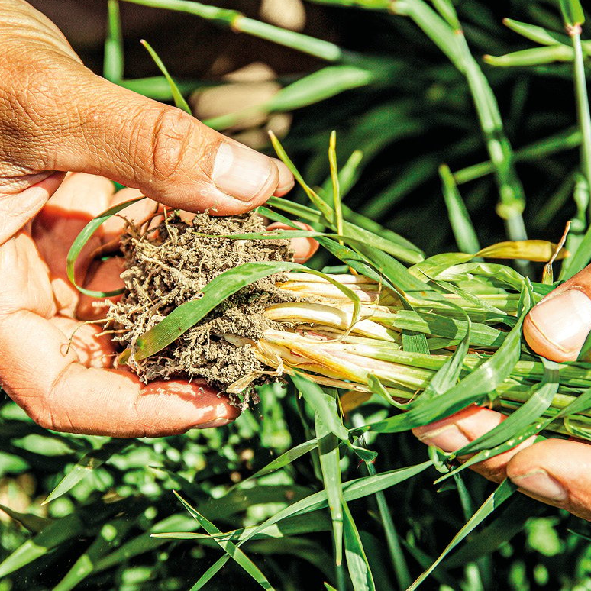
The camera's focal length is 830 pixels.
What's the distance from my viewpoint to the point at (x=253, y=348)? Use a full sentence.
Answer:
The camera's distance to the point at (x=253, y=348) comes out to 10.0 inches.
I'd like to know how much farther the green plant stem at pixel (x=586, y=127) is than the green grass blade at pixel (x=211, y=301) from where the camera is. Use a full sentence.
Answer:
The extra depth of the green plant stem at pixel (x=586, y=127) over the green grass blade at pixel (x=211, y=301) is 1.8 inches.
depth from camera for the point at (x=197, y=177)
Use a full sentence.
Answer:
The estimated depth of the point at (x=197, y=177) from the camera is 9.6 inches.
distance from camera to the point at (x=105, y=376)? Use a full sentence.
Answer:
The estimated depth of the point at (x=105, y=376) from the camera is 10.4 inches.
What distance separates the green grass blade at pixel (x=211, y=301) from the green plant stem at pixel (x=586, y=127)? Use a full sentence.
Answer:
In the real scene, the green grass blade at pixel (x=211, y=301) and the green plant stem at pixel (x=586, y=127) are separated by 5.4 inches, point to point.
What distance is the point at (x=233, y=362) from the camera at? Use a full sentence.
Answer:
Seen from the camera, the point at (x=233, y=362) lies at a depth of 9.9 inches.
